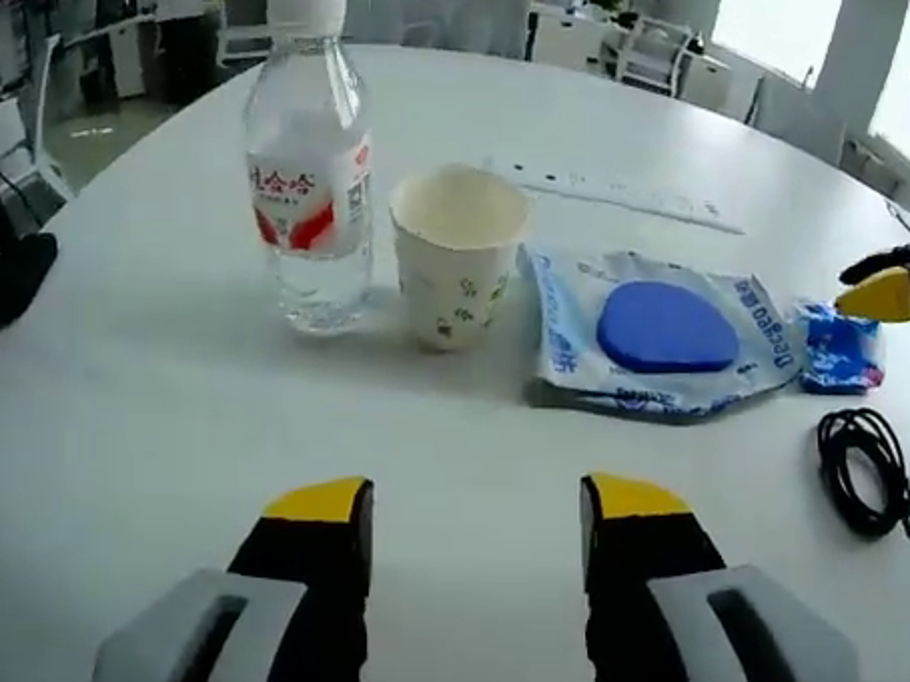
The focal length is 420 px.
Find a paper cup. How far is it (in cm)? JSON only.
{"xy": [458, 217], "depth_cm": 21.2}
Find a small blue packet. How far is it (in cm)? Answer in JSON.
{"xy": [840, 344], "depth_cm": 26.7}
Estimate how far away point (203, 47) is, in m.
2.04
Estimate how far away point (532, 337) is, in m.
0.25
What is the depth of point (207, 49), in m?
2.05
